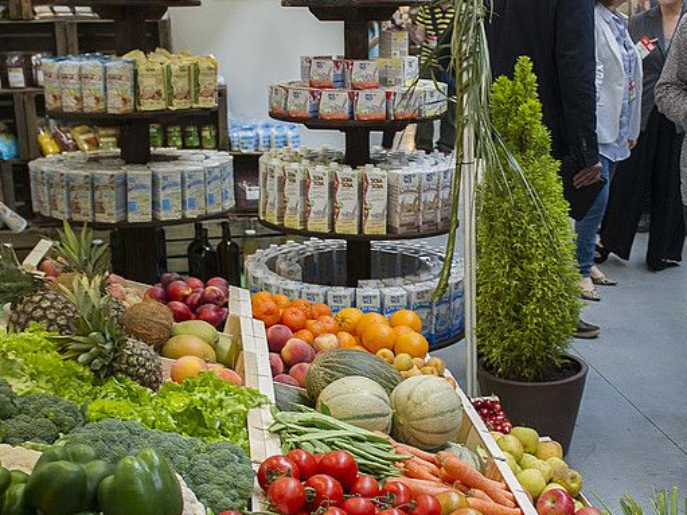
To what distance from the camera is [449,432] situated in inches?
123

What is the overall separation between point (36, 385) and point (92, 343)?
1.02 feet

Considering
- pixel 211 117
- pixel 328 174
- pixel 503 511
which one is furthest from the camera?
pixel 211 117

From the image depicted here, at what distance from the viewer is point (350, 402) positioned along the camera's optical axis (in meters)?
3.07

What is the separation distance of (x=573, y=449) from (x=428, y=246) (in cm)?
168

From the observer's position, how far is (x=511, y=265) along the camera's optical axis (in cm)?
376

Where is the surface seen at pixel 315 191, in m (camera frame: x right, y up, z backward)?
(-0.11, 0.28, -4.50)

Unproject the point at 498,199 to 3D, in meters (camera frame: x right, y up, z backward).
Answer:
(0.56, 0.21, -3.75)

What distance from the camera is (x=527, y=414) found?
3.82m

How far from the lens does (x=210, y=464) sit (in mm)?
2350

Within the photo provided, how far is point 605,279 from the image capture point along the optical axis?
6652mm

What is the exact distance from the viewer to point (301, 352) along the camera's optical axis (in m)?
3.67

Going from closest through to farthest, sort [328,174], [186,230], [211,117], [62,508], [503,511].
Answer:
[62,508], [503,511], [328,174], [211,117], [186,230]

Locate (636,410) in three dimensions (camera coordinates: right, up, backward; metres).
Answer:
(1.25, -0.66, -4.40)

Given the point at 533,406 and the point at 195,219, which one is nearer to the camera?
the point at 533,406

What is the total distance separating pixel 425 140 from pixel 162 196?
10.6 feet

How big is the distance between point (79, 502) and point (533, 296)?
89.7 inches

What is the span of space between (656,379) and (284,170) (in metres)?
1.95

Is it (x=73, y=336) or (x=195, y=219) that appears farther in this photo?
(x=195, y=219)

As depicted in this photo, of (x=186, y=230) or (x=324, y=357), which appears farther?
(x=186, y=230)

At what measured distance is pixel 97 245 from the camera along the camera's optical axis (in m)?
4.11

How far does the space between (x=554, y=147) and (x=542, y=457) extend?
1.90 m

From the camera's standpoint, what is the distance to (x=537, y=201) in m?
3.63
